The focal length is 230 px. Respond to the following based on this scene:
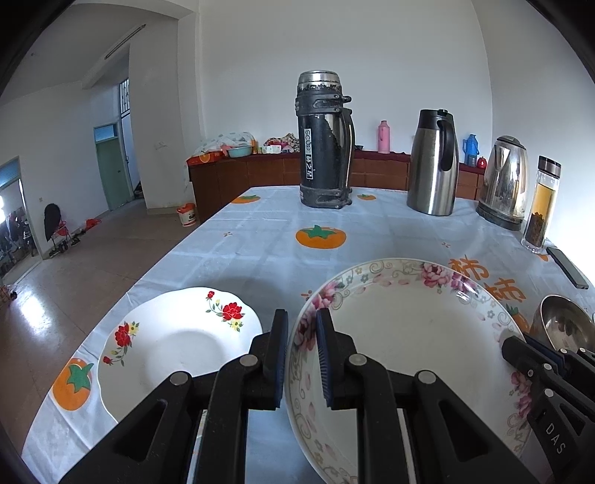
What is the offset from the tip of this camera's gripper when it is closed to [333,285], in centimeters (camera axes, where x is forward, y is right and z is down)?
(1.0, 2.1, -1.7)

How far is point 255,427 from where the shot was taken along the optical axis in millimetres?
136

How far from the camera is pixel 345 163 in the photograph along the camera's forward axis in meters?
0.477

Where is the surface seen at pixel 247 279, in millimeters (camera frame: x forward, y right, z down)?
(305, -71, 31)

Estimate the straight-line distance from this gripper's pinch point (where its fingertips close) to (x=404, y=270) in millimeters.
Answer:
89

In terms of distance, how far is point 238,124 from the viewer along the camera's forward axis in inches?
94.33

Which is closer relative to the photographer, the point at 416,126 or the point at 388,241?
the point at 388,241

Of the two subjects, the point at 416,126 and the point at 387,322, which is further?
the point at 416,126

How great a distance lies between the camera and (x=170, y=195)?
308.3 cm

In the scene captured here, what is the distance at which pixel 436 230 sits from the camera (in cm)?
41.1

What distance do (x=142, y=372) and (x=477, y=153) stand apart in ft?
9.660

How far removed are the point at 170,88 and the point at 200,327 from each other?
357.6 cm

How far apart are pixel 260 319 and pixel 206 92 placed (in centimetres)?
317.6

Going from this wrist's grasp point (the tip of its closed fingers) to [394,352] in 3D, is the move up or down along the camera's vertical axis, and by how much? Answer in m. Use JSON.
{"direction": "down", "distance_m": 0.033}

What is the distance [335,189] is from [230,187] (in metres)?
2.151

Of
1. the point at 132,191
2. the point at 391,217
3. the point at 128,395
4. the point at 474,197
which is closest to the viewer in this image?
the point at 128,395

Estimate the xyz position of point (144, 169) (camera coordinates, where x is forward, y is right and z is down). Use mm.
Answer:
(2960, -2597, -1448)

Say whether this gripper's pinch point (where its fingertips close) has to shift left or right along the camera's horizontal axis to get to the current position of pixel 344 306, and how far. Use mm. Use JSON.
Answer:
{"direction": "right", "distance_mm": 30}

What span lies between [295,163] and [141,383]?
2.209 meters

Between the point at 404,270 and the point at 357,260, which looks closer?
the point at 404,270

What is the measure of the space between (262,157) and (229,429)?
236.9 cm

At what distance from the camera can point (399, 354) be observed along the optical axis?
142 millimetres

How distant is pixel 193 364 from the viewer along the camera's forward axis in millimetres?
185

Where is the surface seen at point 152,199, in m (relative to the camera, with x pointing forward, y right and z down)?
(3.217, -2.511, -0.966)

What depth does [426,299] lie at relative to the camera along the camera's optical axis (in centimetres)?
16.1

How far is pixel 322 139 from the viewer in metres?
0.454

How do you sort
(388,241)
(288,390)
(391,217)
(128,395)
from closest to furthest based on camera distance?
(288,390), (128,395), (388,241), (391,217)
